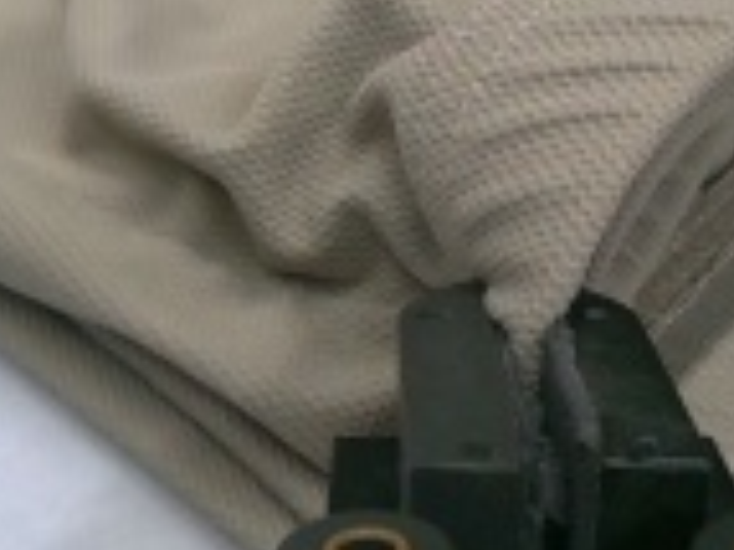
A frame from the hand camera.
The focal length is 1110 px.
distance the beige cloth seen at (336,28) and the spot at pixel (613,470)
A rough figure will do.
67 mm

Estimate the real-world distance between the spot at pixel (233,398) and the spot at pixel (125,496). A rough figure will do.
19 mm

Along the viewing direction, how far away is the beige cloth seen at (336,28)? A rough figure will do.
124 mm

What is the distance between the camera and the spot at pixel (233,398)? A rough figure will do.
116 mm

